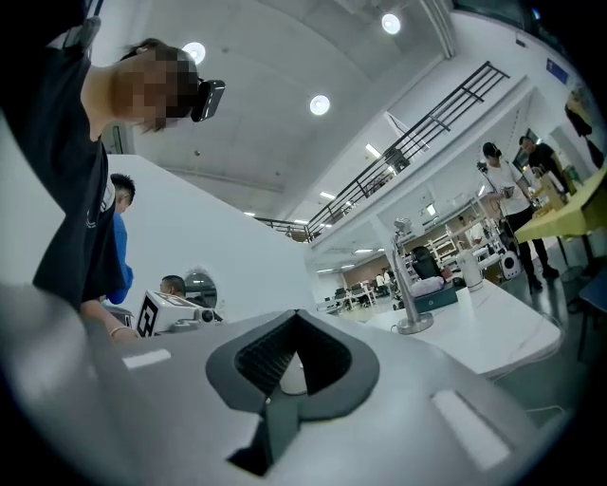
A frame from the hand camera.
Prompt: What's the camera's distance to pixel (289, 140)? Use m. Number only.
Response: 4.495

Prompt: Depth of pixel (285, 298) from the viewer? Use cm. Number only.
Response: 206.4

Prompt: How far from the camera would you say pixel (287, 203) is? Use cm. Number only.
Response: 657.9

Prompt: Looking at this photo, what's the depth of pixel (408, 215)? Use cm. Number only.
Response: 387.4

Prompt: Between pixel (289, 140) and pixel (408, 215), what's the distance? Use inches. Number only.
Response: 185.9

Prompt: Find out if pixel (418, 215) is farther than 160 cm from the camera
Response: Yep.

